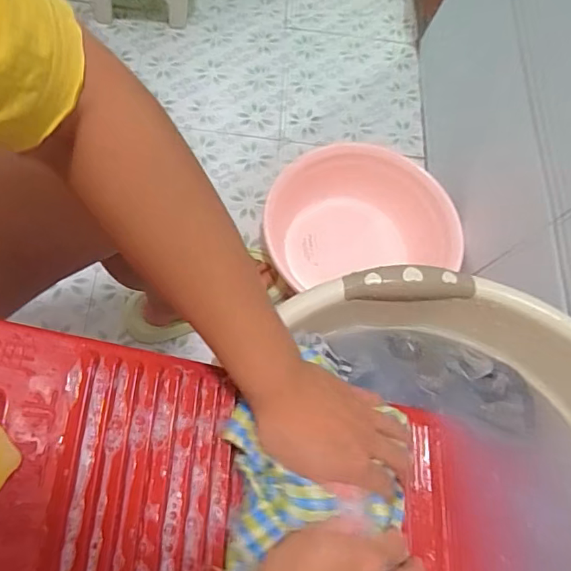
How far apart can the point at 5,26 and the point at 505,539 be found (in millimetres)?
529

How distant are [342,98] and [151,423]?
93.3cm

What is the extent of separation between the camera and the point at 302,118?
1076 millimetres

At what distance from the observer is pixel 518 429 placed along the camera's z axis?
1.707ft

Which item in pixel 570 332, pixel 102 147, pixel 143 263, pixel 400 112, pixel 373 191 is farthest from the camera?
pixel 400 112

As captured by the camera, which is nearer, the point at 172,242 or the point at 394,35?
the point at 172,242

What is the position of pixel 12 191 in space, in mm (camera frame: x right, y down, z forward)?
(-214, -73, 371)

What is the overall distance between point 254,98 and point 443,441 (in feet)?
2.658

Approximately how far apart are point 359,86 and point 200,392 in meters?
0.937

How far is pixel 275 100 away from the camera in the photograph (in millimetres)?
1070

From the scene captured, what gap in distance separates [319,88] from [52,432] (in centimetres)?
98.0

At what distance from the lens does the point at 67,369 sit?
31.7 cm

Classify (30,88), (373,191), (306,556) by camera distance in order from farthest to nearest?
(373,191) > (306,556) > (30,88)

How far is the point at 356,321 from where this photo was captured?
0.502 meters

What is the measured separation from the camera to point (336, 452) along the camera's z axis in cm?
35.4

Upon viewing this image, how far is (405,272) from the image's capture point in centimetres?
47.1

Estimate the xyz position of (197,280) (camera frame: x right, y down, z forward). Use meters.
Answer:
(-0.056, -0.003, 0.305)

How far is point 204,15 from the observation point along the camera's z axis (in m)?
1.133

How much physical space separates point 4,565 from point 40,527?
25 mm

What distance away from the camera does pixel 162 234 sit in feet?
0.955

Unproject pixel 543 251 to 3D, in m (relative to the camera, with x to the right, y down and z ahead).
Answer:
(0.327, -0.046, 0.728)

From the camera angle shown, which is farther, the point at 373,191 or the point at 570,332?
the point at 373,191

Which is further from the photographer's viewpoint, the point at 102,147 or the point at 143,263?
the point at 143,263
